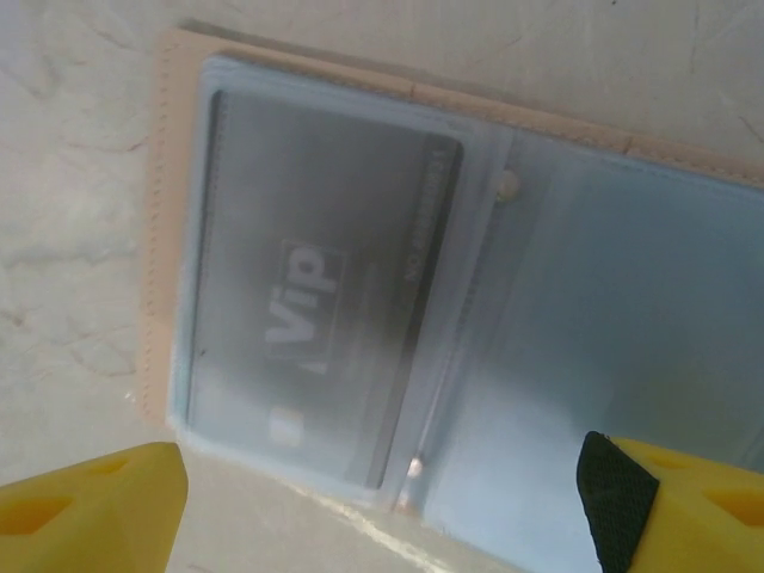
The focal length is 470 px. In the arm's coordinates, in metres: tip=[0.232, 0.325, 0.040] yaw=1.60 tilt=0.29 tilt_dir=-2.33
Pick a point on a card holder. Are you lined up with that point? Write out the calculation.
Card holder: at (597, 299)
Spot straight below the gripper: (399, 416)
Error right in the image ≈ 0.040 m
Error up in the image ≈ 0.031 m
Image right, in the arm's axes = (cos(yaw), sin(yaw)) = (cos(1.60), sin(1.60)) = (-0.029, 1.000)
Image up, in the arm's axes = (-sin(yaw), cos(yaw)) = (-1.000, -0.029)
Move = error right · image right + error up · image up = 0.040 · (-0.029, 1.000) + 0.031 · (-1.000, -0.029) = (-0.032, 0.039) m
Goal = tip + move = (0.232, 0.325) + (-0.032, 0.039) = (0.200, 0.364) m
Distance to move = √((-0.032)² + 0.039²) = 0.050 m
Lined up (within 0.02 m)? 0.050 ≥ 0.02, so no
